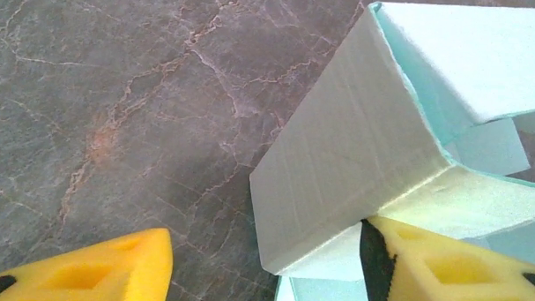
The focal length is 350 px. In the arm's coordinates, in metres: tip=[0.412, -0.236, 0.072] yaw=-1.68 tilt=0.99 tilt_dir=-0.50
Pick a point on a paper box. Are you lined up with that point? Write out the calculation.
Paper box: at (353, 151)
Spot straight below the gripper: (196, 245)
Offset right in the image ~ 0.014 m
Offset up in the image ~ 0.020 m
Image right, in the arm's axes = (cos(yaw), sin(yaw)) = (cos(-1.68), sin(-1.68)) = (-0.109, -0.994)
Image up, in the arm's axes = (-sin(yaw), cos(yaw)) = (0.994, -0.109)
Move = offset right * image right + offset up * image up = 0.014 * (-0.109, -0.994) + 0.020 * (0.994, -0.109) = (0.018, -0.016) m
Goal = tip + move = (0.412, -0.236) + (0.018, -0.016) = (0.430, -0.252) m
Length of the move = sqrt(0.018**2 + (-0.016)**2) = 0.024 m
Lined up (within 0.02 m)? 0.024 >= 0.02, so no
